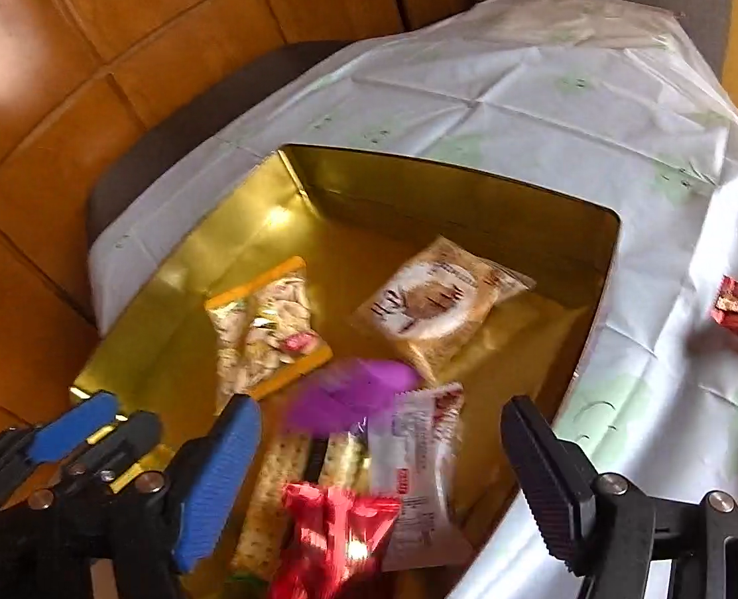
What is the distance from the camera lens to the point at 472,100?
1.208 ft

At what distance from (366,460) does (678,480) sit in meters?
0.16

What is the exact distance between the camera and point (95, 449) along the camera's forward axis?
0.13m

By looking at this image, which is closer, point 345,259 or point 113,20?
point 345,259

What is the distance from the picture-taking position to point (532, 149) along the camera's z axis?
30.4cm

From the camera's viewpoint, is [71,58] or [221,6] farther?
[221,6]

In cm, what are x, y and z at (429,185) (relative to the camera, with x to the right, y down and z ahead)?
(4.1, -7.7, 26.7)

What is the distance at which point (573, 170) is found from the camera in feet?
0.91

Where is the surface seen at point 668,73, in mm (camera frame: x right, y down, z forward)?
(338, -255, 314)

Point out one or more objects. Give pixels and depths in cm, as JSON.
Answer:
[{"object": "purple packet", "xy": [350, 392], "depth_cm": 19.9}]

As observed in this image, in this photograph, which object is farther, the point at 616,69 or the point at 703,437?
the point at 616,69

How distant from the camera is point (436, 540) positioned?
150 mm

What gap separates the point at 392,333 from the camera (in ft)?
0.69

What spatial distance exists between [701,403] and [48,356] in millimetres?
1134

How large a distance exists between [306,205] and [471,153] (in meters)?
0.15

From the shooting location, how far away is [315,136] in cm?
42.3

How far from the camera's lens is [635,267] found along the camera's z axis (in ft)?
0.71

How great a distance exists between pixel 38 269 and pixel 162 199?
50.5 centimetres
